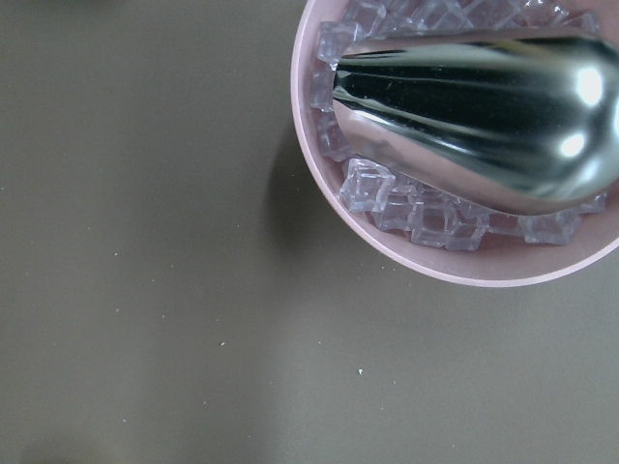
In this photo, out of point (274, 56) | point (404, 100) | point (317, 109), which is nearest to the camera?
point (404, 100)

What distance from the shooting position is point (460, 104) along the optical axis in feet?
0.712

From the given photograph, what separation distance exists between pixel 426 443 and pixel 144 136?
295mm

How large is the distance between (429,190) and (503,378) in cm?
15.3

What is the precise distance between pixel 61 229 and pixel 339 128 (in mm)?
213

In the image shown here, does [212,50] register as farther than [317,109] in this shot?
Yes

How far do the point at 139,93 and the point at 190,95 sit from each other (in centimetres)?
3.6

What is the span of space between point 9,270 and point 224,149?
0.176 meters

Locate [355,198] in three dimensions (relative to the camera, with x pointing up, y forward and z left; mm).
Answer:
(18, 252, -25)

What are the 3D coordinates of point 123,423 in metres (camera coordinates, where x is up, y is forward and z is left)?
(-0.138, 0.317, 0.133)

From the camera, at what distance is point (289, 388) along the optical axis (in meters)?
0.317

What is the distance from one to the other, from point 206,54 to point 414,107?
0.168m

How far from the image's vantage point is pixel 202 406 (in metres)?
0.317

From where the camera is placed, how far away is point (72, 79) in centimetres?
31.7

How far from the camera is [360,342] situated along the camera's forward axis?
1.039ft

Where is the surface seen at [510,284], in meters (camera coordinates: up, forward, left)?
(-0.027, 0.223, -0.100)

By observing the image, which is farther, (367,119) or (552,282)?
(552,282)

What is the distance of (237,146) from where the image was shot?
31.6 cm

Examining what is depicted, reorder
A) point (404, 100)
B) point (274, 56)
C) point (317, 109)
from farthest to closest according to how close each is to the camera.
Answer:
point (274, 56)
point (317, 109)
point (404, 100)

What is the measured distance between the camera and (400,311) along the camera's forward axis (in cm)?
31.7

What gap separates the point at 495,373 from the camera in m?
0.317

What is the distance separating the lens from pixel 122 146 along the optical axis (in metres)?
0.317

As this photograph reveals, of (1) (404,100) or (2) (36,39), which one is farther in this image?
(2) (36,39)
